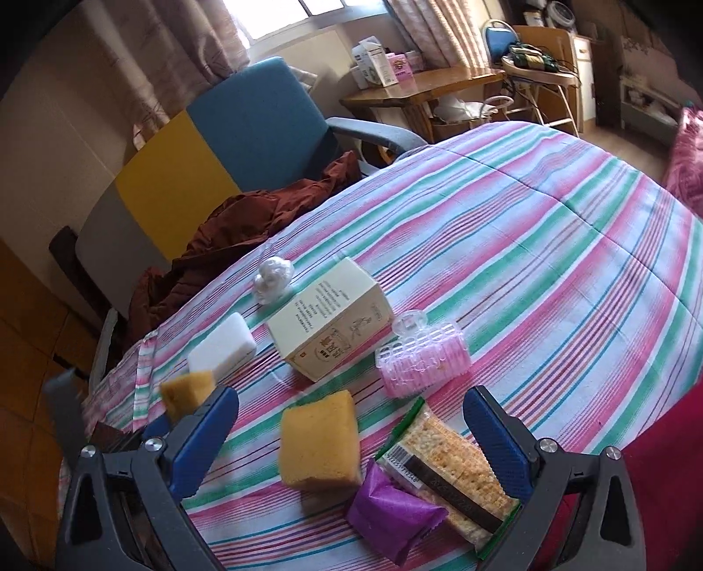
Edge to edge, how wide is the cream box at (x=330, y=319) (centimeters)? 9.6cm.
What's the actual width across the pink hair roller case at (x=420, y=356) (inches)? 2.6in.
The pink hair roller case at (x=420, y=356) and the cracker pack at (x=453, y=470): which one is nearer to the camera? The cracker pack.
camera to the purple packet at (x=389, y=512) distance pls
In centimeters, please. 12.6cm.
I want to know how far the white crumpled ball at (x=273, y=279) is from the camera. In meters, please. 0.308m.
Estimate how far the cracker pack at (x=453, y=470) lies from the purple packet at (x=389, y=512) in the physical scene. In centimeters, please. 4.6cm.
